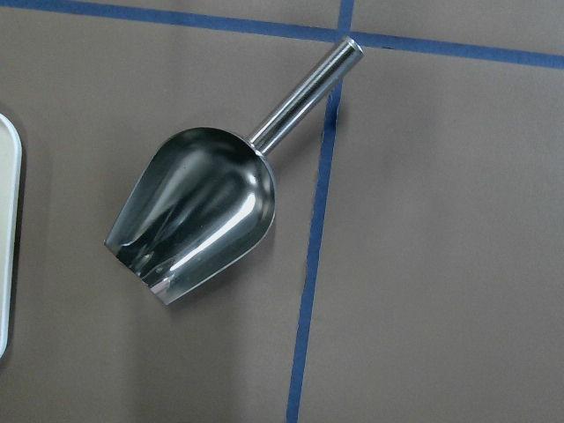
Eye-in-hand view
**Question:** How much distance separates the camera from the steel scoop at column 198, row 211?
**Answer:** roughly 0.284 m

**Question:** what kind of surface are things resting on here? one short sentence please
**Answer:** it's a flat, plain grey-brown surface with blue lines crossing it.

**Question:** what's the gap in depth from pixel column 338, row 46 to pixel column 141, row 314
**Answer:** roughly 0.069 m

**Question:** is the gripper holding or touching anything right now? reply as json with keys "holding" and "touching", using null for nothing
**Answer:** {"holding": null, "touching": null}

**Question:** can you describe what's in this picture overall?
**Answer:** a shiny metal scoop with a tube-shaped handle lies on a flat grey-brown surface marked with blue lines. part of a white object with a rounded edge pokes in at the left side. no gripper fingers are in view.

